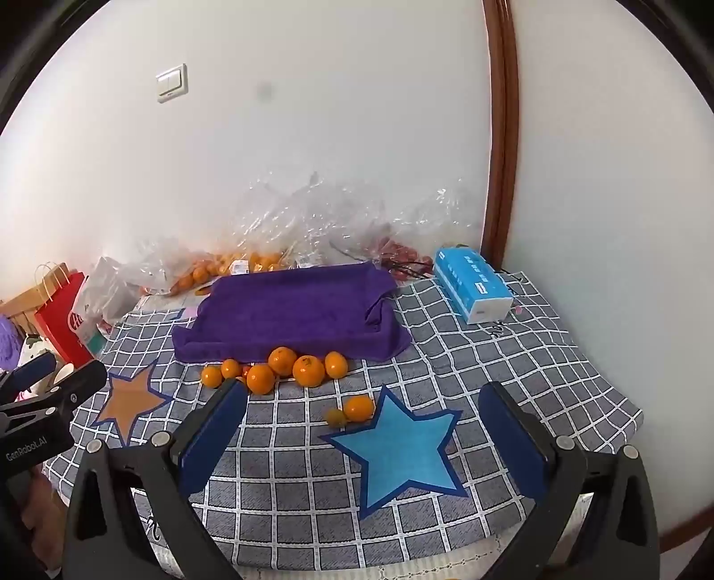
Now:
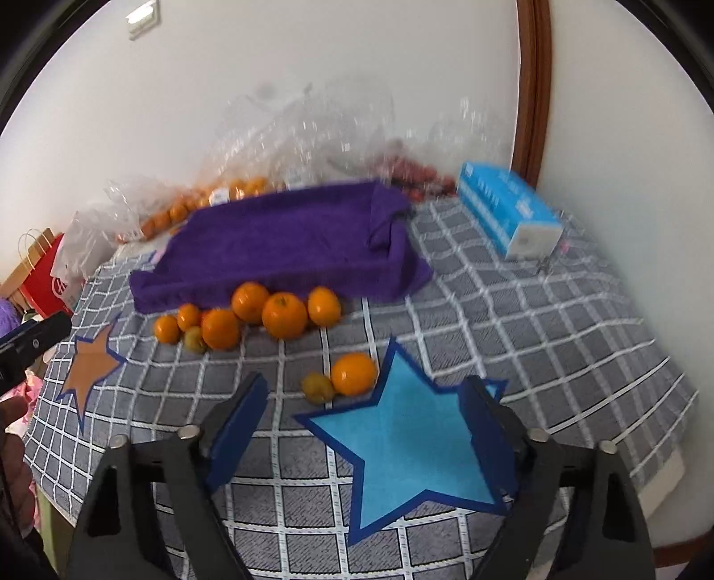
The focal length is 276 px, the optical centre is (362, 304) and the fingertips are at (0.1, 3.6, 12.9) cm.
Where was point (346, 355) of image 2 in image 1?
[352, 396]
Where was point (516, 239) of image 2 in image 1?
[474, 312]
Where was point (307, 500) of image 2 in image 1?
[331, 490]
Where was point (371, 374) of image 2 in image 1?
[370, 408]
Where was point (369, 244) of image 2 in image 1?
[365, 319]
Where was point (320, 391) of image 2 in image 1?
[336, 420]
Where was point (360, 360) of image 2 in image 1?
[362, 400]
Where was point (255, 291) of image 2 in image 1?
[287, 353]
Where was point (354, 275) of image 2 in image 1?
[356, 344]
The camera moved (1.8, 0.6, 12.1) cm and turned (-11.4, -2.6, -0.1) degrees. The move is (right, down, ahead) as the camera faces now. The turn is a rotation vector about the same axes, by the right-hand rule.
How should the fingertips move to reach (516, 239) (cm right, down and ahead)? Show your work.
Match in image 1: (474, 312)
Lens distortion: too large to triangulate
Depth ≈ 28.2 cm
Right of the camera ≈ 18.2 cm
Down from the camera ≈ -7.6 cm
Offset = (right, down, depth) − fingertips = (18.2, -7.6, 28.2) − (0.1, 3.6, 12.9) = (18.1, -11.2, 15.3) cm
Between the fingers? no
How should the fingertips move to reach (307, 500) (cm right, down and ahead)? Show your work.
Match in image 1: (331, 490)
Lens distortion: large, but it mostly cancels out here
Without the rotation = (331, 490) rotated by (11.4, 2.6, 0.1) degrees = (346, 418)
Shift in y = 418 − 500 = -82 px
Pixels from centre = 418 − 304 = 114 px
Depth = (focal length × move down − pixels from centre × move ahead) / shift = (276 × 0.6 − 114 × 12.1) / (-82) = (165.6 − 1379.4) / (-82) = -1213.8 / (-82) = 14.8 cm
Right of the camera ≈ -3.7 cm
Down from the camera ≈ 13.2 cm
Offset = (right, down, depth) − fingertips = (-3.7, 13.2, 14.8) − (0.1, 3.6, 12.9) = (-3.8, 9.6, 1.9) cm
Between the fingers? no
